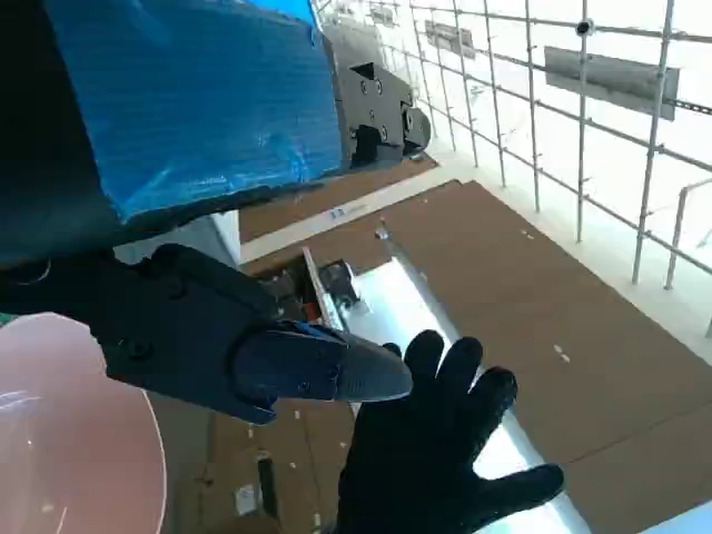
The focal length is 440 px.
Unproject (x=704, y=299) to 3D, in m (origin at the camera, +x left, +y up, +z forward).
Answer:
(-1.857, -0.160, 2.289)

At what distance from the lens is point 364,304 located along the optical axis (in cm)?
300.6

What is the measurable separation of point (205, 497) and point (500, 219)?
2.45 metres

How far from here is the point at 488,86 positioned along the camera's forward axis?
3.42 meters

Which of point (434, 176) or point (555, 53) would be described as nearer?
point (555, 53)

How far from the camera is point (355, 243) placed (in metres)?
3.49

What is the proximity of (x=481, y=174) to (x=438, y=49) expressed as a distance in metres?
1.21

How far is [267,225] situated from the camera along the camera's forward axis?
4.12 meters

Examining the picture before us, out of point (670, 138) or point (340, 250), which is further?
point (340, 250)

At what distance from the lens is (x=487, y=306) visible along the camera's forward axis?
8.099 ft

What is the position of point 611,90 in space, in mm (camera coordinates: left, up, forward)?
(-1424, 993, 2396)

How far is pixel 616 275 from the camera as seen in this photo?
2572mm

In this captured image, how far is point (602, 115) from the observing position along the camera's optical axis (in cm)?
254.3

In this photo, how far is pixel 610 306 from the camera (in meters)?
2.24

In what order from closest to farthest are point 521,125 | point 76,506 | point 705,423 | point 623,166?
1. point 76,506
2. point 705,423
3. point 623,166
4. point 521,125

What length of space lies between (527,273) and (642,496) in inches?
51.07

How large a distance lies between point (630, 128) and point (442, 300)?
141.8cm

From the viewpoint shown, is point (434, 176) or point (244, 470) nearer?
point (244, 470)

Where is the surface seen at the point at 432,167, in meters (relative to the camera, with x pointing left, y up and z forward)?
(-0.727, 0.957, 4.085)

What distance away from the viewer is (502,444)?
1976mm

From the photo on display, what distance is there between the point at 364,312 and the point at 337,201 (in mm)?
1464

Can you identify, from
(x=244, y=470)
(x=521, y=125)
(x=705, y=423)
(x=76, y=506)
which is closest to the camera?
(x=76, y=506)

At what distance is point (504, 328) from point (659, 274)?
1.01m
